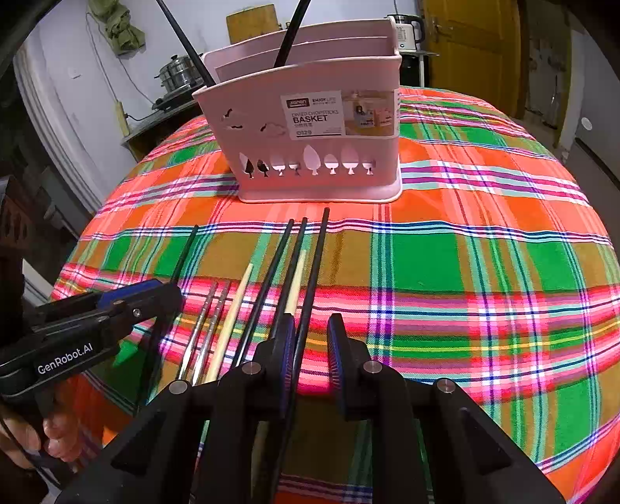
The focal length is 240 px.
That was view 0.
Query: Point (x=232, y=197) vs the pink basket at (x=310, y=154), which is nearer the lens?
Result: the pink basket at (x=310, y=154)
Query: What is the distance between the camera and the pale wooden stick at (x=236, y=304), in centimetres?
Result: 14.4 cm
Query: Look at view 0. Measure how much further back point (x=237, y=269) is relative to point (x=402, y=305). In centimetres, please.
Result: 3.9 cm
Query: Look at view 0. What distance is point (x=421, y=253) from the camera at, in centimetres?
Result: 14.2 cm
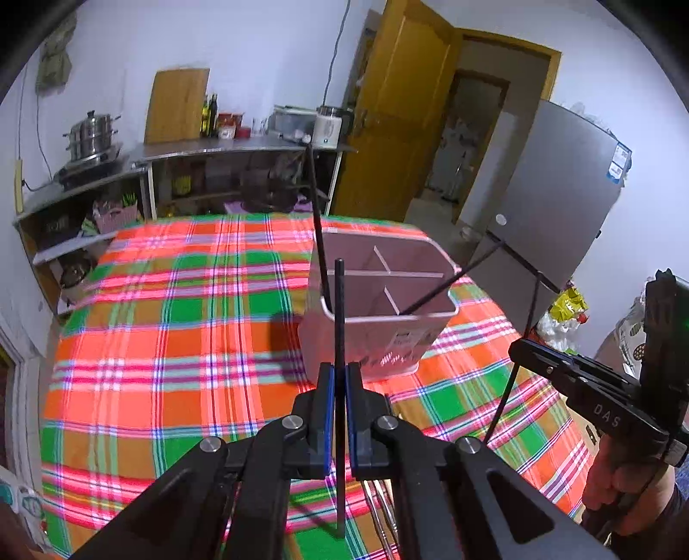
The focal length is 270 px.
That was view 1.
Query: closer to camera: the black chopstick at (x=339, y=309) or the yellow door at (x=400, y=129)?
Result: the black chopstick
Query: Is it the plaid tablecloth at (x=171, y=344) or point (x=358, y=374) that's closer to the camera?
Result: point (x=358, y=374)
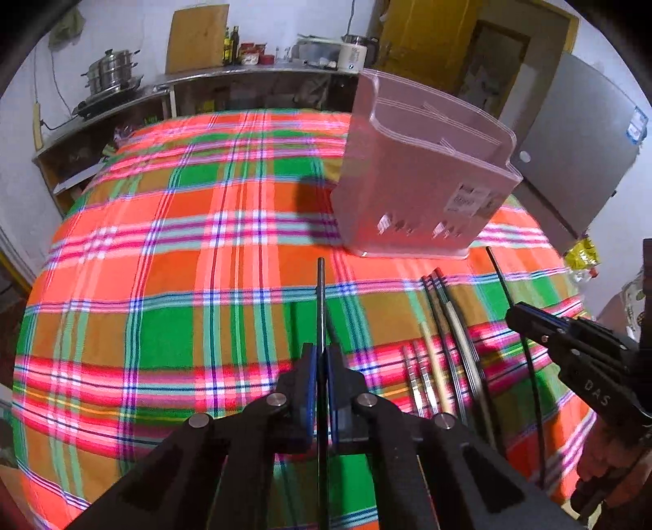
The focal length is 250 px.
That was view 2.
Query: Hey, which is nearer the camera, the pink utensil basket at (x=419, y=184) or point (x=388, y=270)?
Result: the pink utensil basket at (x=419, y=184)
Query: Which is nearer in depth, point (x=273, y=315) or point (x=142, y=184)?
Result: point (x=273, y=315)
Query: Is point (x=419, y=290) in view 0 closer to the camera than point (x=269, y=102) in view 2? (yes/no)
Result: yes
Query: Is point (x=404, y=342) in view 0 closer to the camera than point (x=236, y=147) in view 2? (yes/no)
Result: yes
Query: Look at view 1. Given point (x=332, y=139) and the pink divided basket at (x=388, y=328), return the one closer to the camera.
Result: the pink divided basket at (x=388, y=328)
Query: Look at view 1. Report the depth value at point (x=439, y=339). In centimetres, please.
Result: 37.9 cm
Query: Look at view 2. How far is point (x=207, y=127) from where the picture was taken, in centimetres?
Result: 34.4 cm
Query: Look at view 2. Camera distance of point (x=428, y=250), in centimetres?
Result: 22.3 cm
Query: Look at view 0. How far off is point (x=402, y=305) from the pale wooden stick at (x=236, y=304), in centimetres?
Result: 9.9 cm
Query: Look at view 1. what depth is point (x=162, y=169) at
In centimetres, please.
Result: 103.7 cm
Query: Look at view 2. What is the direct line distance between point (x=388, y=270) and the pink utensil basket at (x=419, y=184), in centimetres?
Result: 7.9 cm
